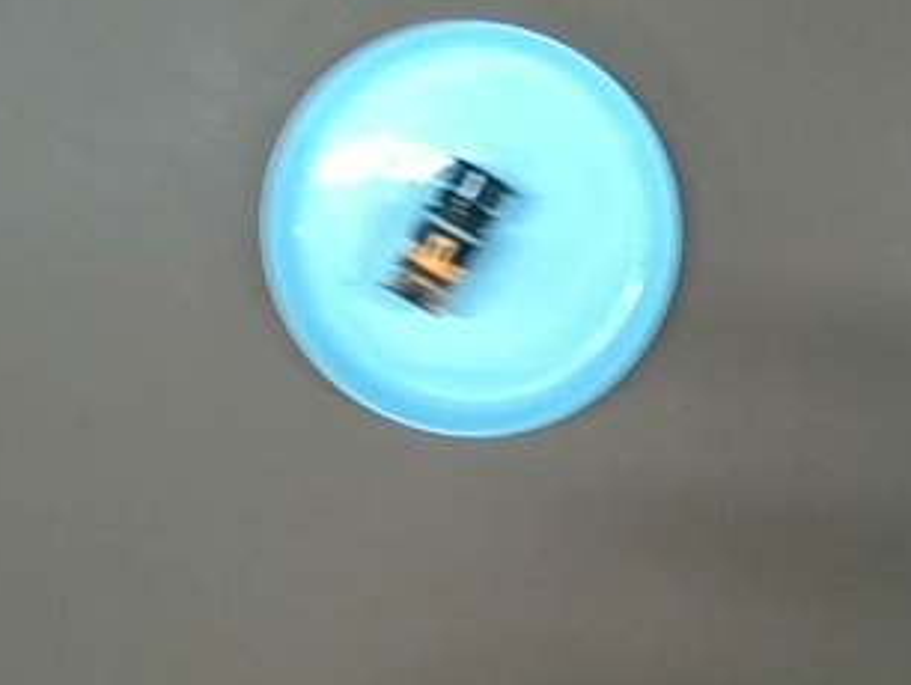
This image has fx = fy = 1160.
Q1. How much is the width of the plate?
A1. 19.1 cm

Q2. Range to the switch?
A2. 50.1 cm

